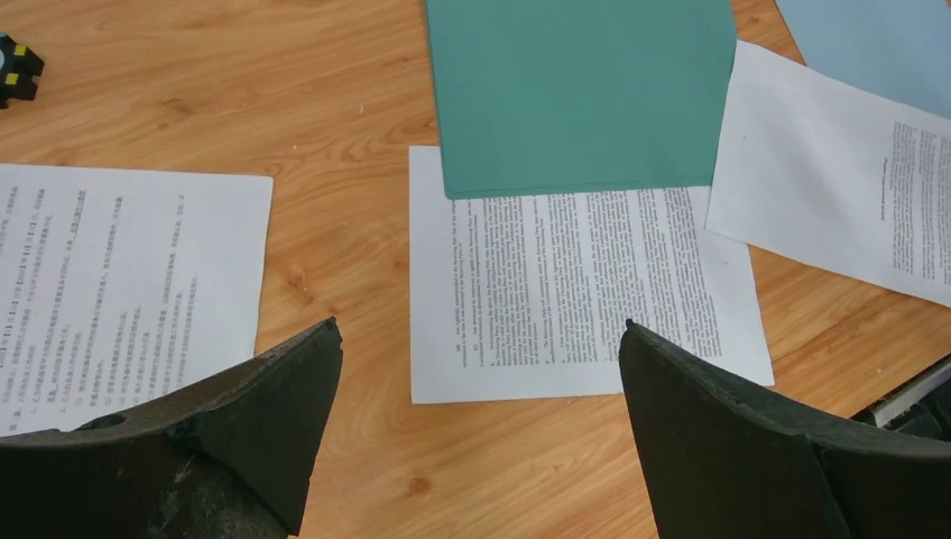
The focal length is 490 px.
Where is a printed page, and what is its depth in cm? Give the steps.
Position in the image: (536, 268)
Edge pixels: (411, 275), (751, 275)
Apparent size = 751 - 411 = 340 px
Physical size ≈ 29.3 cm
Distance from the camera = focal length · physical size / apparent size = 490 · 29.3 / 340 = 42.2 cm
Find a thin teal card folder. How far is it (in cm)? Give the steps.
Position in the image: (582, 83)
Edge pixels: (436, 99), (725, 99)
Apparent size = 725 - 436 = 289 px
Physical size ≈ 27.7 cm
Distance from the camera = focal length · physical size / apparent size = 490 · 27.7 / 289 = 47.0 cm
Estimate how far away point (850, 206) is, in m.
0.455
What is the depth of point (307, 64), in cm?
41.3
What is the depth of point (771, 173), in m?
0.450
